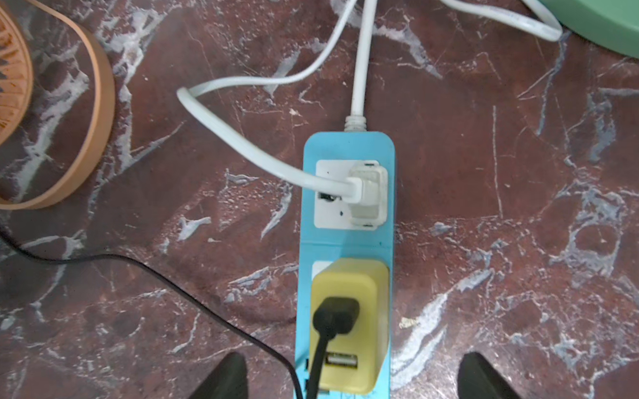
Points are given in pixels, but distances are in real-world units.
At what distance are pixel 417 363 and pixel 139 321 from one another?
183mm

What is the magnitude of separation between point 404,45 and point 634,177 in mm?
146

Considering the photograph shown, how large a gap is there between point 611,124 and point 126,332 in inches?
12.69

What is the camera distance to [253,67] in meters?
0.221

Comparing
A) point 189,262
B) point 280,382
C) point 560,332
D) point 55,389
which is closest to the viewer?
point 560,332

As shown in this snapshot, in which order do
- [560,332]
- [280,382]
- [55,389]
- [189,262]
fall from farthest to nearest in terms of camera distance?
[55,389]
[189,262]
[280,382]
[560,332]

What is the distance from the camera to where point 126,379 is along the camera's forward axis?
0.236m

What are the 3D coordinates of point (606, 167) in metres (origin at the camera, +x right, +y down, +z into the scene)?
(0.157, -0.016, 0.163)

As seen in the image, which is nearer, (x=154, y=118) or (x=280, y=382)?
(x=280, y=382)

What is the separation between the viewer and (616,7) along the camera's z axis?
145mm

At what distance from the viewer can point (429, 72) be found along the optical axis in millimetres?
190

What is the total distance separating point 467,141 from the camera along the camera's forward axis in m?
0.183

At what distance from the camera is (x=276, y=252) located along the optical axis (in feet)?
0.693

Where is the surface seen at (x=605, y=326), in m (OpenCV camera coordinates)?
(0.152, 0.062, 0.160)

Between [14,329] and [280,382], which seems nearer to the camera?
[280,382]

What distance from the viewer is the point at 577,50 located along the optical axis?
168 millimetres

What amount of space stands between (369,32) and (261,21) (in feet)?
0.262

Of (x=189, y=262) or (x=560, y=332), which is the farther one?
(x=189, y=262)

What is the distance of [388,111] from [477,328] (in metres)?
0.128

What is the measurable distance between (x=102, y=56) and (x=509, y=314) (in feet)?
1.024

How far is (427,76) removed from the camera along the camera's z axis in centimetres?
19.0

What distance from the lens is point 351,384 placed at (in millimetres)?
120

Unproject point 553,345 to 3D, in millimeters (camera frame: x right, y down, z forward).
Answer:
(127, 74, 167)
